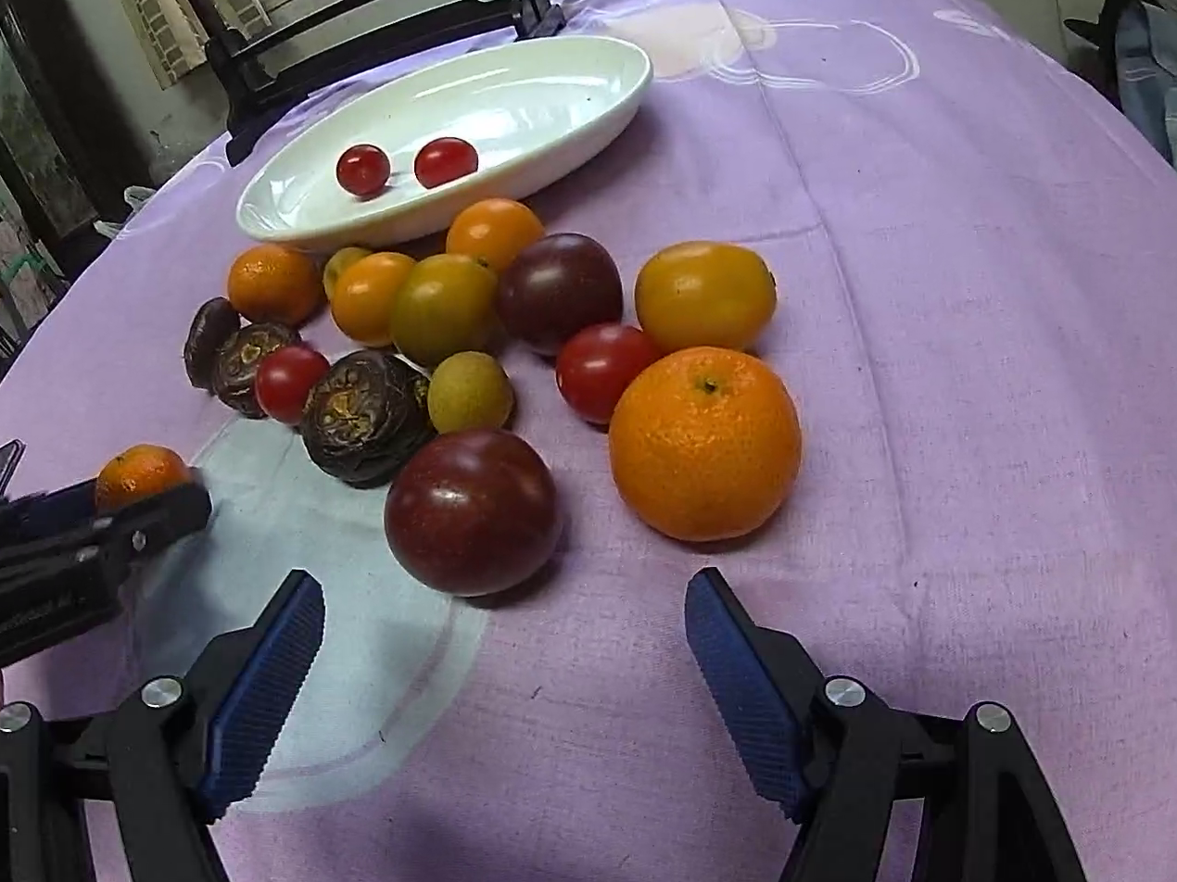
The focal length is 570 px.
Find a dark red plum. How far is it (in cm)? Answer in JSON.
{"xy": [470, 512], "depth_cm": 11.9}
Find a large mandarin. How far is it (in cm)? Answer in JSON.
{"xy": [703, 442], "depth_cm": 11.1}
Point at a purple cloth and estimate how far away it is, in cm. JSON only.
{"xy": [967, 351], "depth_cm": 12.9}
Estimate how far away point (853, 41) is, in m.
0.262
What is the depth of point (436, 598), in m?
0.145
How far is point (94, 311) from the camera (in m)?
0.389
